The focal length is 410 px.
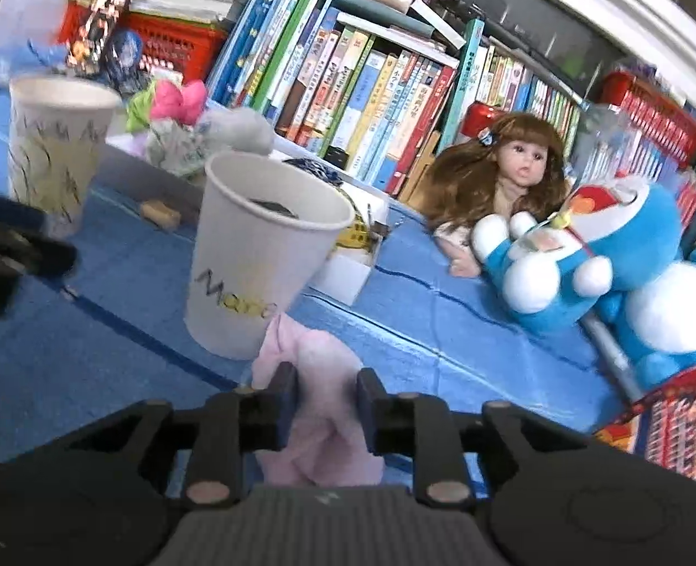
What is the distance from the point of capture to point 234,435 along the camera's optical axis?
0.07m

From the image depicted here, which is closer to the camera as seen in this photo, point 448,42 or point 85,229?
point 85,229

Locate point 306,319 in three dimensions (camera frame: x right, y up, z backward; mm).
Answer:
(-27, -23, -265)

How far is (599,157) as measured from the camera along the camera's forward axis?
21.41 inches

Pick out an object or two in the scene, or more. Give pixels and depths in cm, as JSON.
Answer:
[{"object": "pink cloth", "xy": [318, 365], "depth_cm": 12.8}]

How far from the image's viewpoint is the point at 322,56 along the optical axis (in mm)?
581

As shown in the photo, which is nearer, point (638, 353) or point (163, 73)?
point (638, 353)

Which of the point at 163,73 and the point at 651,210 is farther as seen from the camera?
the point at 163,73

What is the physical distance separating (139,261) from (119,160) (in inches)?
4.06

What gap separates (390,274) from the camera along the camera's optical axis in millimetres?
380

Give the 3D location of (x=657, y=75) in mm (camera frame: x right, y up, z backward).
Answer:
(528, 344, -483)

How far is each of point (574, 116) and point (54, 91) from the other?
701 millimetres

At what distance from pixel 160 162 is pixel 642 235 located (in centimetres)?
44.9

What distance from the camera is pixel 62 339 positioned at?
6.31 inches

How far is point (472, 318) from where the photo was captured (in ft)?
1.24

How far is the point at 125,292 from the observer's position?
20.8cm

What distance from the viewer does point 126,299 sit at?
20.4 cm

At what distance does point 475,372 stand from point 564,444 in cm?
24.3
